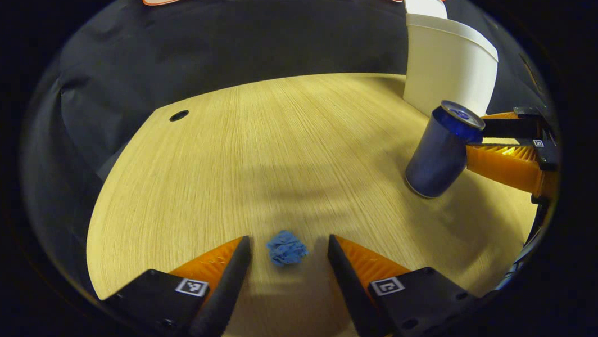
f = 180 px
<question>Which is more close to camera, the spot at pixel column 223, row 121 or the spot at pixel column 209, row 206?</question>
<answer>spot at pixel column 209, row 206</answer>
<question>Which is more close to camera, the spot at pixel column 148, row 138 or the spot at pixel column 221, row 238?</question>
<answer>spot at pixel column 221, row 238</answer>
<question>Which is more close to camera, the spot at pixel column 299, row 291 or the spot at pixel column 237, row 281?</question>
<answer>spot at pixel column 237, row 281</answer>
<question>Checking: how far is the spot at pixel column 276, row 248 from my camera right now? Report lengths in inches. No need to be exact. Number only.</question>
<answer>5</answer>
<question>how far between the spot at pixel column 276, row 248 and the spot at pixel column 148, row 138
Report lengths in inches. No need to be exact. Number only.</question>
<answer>15</answer>
